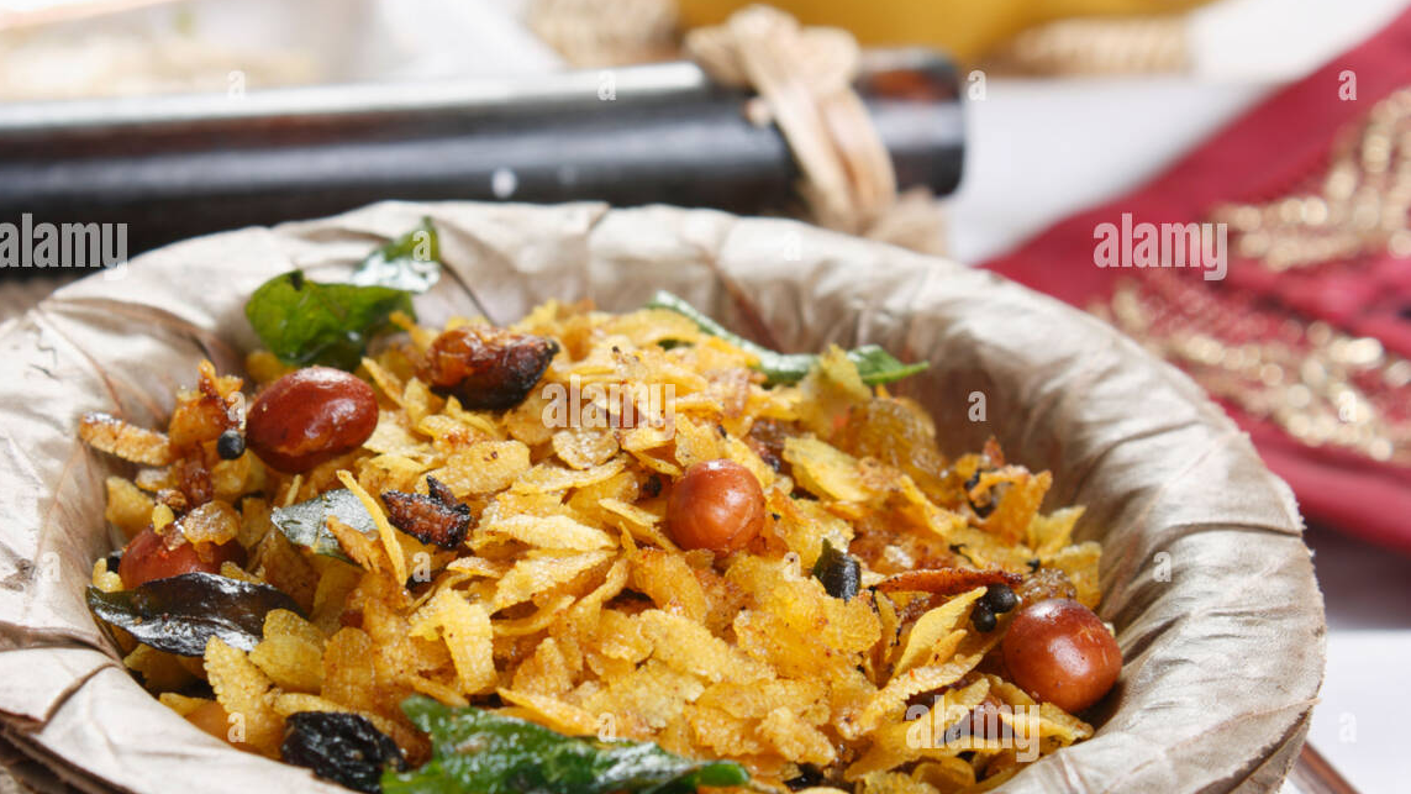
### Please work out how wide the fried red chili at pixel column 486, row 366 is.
1.0 centimeters

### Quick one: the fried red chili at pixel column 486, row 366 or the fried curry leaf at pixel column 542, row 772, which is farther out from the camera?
The fried red chili

